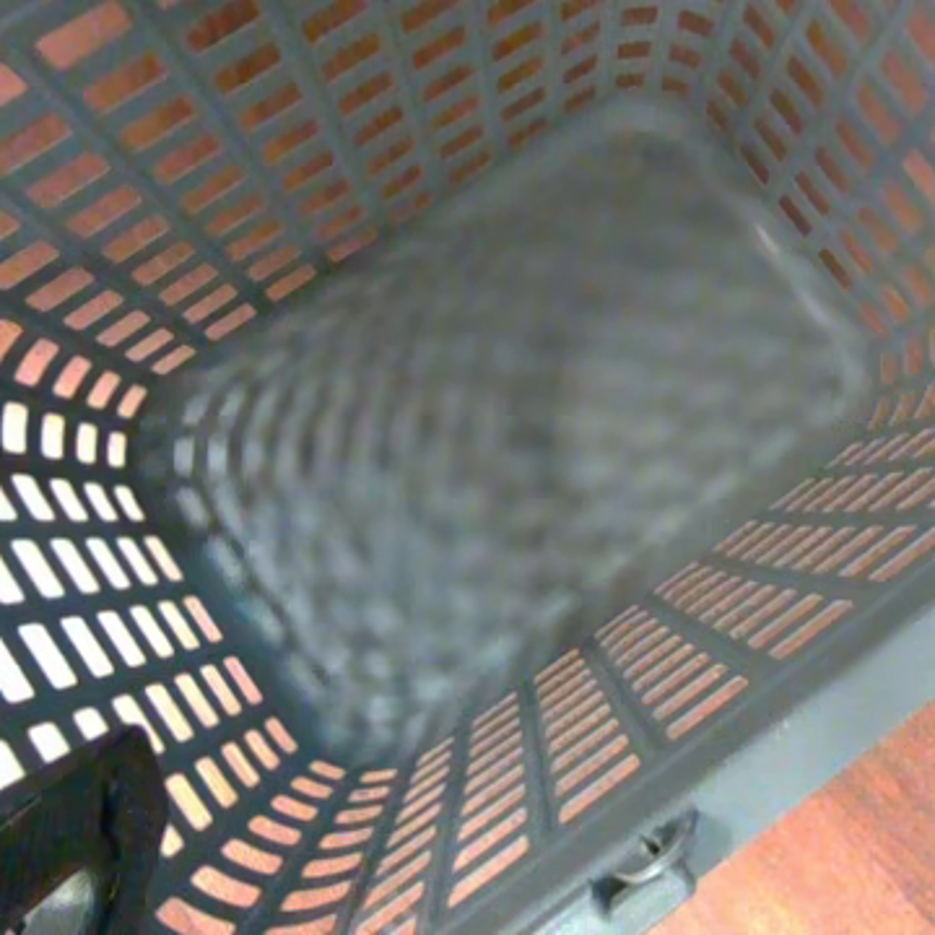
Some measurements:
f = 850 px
sideways offset the grey basket at x=185, y=237 vs gripper
Report lengths in centimetres. Reply in plain English.
Answer:
I need to move sideways to line up with the grey basket at x=185, y=237, and the move is 16.8cm left.
What is the remaining forward travel for the fingers to reach the grey basket at x=185, y=237? Report lengths in centimetres. Reply in plain English.
Answer:
For the fingertips to be even with the grey basket at x=185, y=237, the arm must advance 28.8cm.
In the gripper frame, what's the up/down move from the current aim to the grey basket at x=185, y=237? Report lengths in centimetres. Reply in plain English.
Answer:
In the wrist view, the vertical jog that puts the tool tip in line with the grey basket at x=185, y=237 is 0.5cm up.
